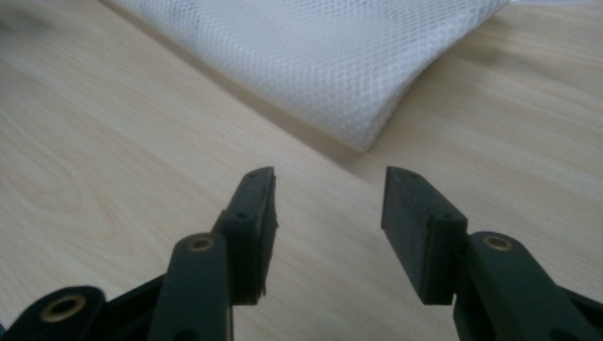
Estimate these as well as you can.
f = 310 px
1. Estimate the camera's range to pixel 563,191. In m, please.
0.127 m
2. Of pixel 322,91 and pixel 39,84, which lies nearer to the camera?
pixel 322,91
3. In terms of depth, which comes first from the camera: pixel 225,64 or pixel 37,83?
pixel 225,64
